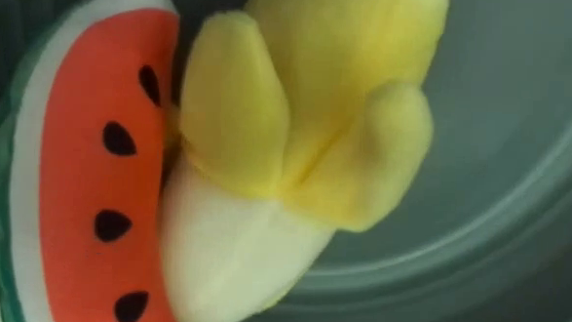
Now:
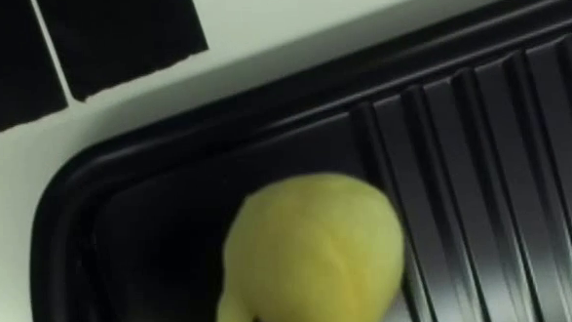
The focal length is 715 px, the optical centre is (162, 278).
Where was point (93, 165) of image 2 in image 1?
out of view
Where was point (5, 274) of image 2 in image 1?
out of view
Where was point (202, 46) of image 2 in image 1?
out of view
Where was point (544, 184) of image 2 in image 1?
out of view
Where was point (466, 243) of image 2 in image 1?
out of view
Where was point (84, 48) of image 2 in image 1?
out of view
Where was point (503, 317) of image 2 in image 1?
out of view
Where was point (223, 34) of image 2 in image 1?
out of view
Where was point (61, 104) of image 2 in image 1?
out of view
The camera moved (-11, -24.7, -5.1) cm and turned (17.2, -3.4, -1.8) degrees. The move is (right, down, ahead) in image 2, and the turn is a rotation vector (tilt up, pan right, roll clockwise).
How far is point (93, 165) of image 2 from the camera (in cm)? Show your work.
Match in image 1: out of view, so can't triangulate
Estimated depth ≈ 22.6 cm
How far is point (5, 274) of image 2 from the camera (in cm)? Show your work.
Match in image 1: out of view, so can't triangulate
Estimated depth ≈ 26.1 cm
